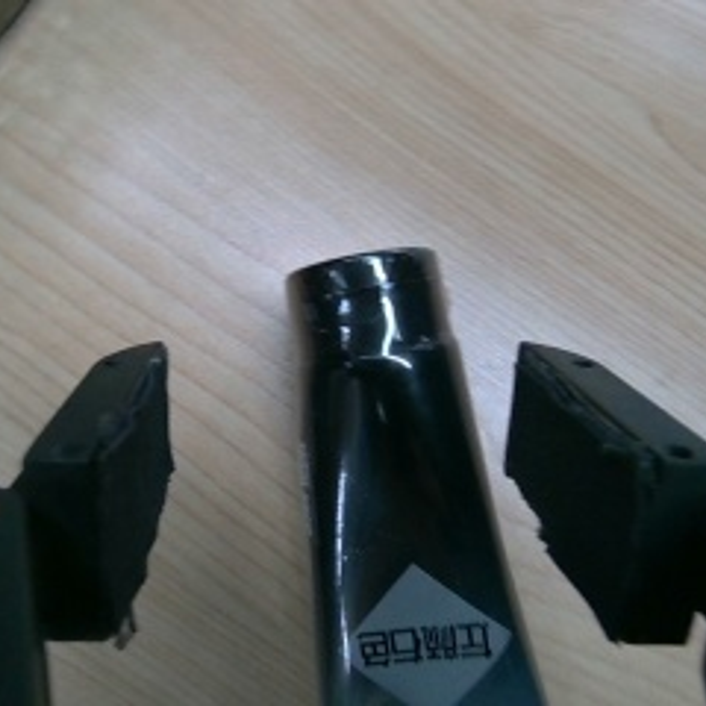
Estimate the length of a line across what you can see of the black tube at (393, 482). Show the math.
True size ≈ 3.9 cm
Edge pixels: (311, 489), (481, 475)
Size in the image = √((481 - 311)² + (489 - 475)²) = 171 px
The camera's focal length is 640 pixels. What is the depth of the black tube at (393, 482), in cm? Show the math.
Depth = focal length · true size / size in the image = 640 · 3.9 / 171 = 14.6 cm
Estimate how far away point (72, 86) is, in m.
0.19
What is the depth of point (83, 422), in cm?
7.7
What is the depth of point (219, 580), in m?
0.17
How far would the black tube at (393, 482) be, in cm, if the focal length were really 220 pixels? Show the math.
Depth = focal length · true size / size in the image = 220 · 3.9 / 171 = 5.0 cm
